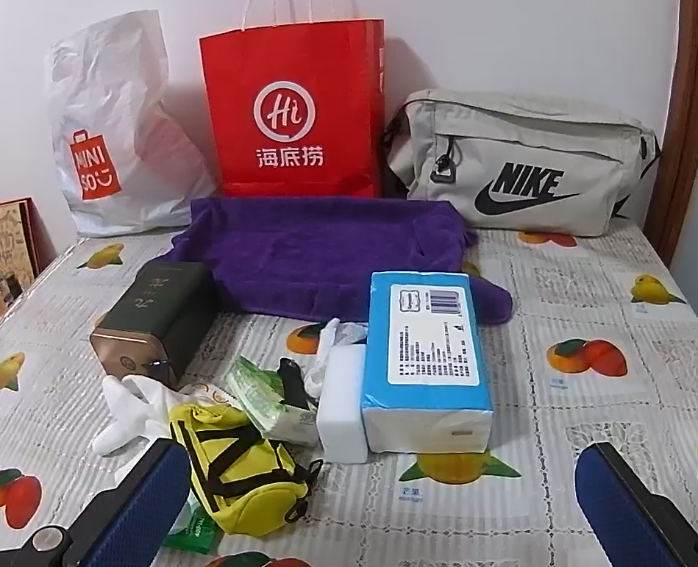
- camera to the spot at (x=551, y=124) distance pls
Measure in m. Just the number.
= 0.533
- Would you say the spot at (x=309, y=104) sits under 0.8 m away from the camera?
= yes
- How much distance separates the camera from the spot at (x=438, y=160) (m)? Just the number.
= 0.577
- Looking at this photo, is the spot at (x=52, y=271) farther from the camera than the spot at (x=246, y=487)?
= yes
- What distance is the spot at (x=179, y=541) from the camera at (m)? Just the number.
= 0.256
